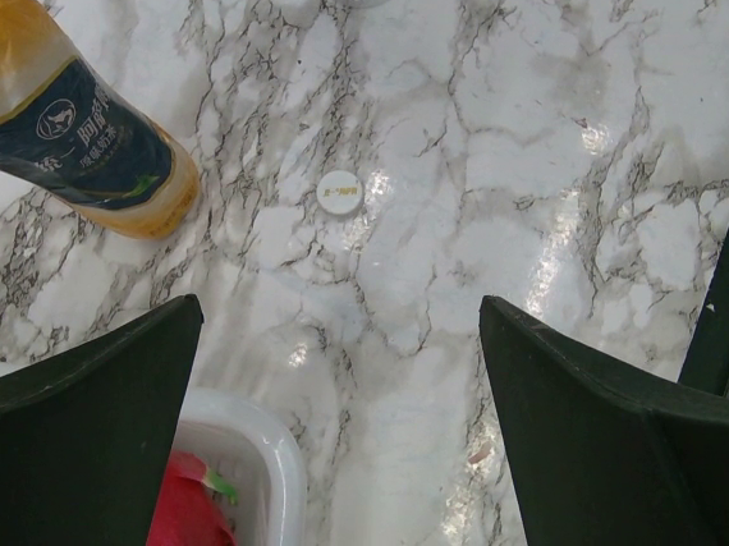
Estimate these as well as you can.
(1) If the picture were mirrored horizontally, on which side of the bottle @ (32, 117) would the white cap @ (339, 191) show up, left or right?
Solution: Left
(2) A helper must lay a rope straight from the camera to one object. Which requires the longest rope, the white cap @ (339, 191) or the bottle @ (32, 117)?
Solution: The white cap
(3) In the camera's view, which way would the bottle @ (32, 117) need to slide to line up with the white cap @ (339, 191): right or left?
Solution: Right
